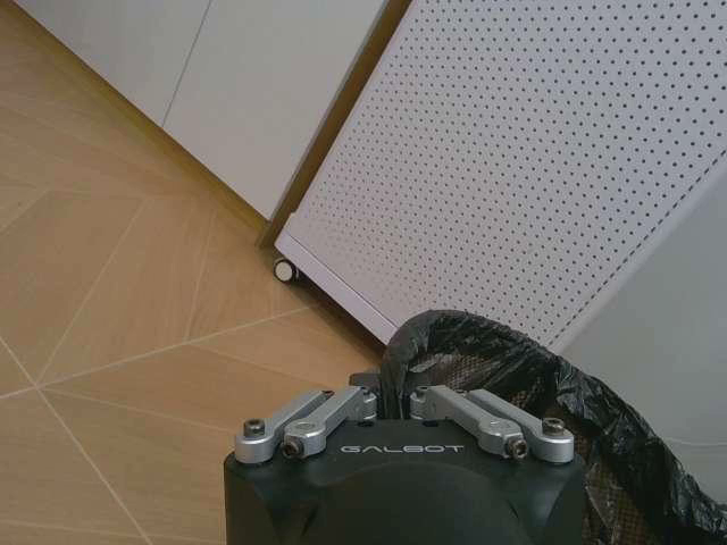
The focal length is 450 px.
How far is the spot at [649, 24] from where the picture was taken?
Around 24.2 in.

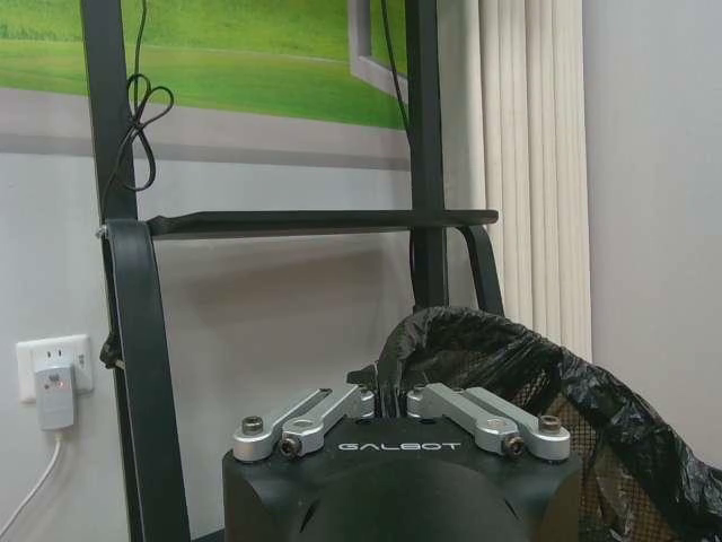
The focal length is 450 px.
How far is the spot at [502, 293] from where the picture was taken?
Around 35.1 in.

